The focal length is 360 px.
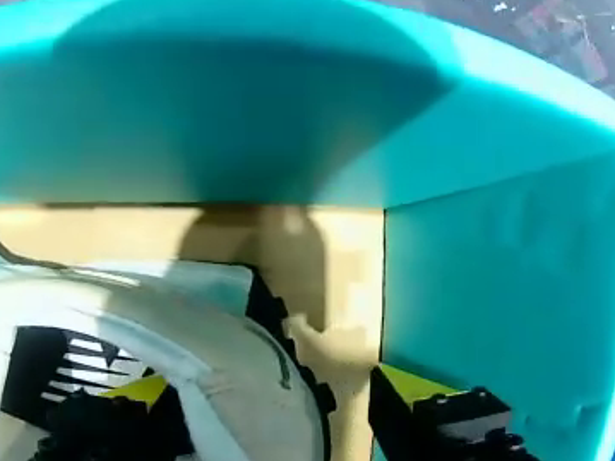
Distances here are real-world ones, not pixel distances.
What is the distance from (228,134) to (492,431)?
0.289ft

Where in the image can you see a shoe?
(221, 359)

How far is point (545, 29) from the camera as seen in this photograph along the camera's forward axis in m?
0.249

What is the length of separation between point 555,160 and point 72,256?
189 mm

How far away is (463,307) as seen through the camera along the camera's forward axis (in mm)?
118

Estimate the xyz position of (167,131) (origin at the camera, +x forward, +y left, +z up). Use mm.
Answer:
(65, 27, 19)

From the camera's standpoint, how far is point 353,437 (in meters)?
0.179

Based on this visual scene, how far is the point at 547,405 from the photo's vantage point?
74mm

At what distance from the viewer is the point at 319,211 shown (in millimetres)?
176

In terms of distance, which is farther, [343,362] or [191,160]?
[343,362]

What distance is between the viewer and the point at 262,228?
169 millimetres

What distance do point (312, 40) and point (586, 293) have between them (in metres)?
0.081

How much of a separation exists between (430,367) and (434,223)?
58 millimetres

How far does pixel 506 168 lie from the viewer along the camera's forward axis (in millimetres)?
87

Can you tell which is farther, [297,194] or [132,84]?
[297,194]

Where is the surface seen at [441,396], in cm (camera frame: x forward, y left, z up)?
(8.6, -3.6, -4.4)

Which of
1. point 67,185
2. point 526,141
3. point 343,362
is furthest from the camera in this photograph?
point 343,362

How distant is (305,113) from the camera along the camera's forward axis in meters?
0.059
